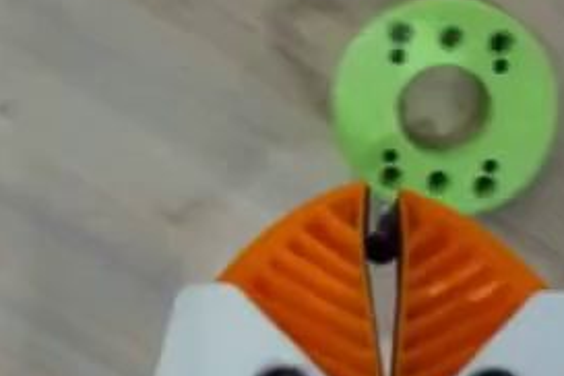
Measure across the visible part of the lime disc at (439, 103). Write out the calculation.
Real size ≈ 8.9 cm
Endpoints: (333, 94), (553, 113)
Apparent size = √((553 − 333)² + (113 − 94)²) = 221 px
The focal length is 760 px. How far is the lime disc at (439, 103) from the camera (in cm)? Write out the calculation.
Depth = focal length × real size ÷ apparent size = 760 × 8.9 ÷ 221 = 30.6 cm
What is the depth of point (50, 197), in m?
0.34
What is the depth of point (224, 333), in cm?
12.9
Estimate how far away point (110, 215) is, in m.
0.34
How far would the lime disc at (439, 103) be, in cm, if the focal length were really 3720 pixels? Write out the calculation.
Depth = focal length × real size ÷ apparent size = 3720 × 8.9 ÷ 221 = 149.8 cm
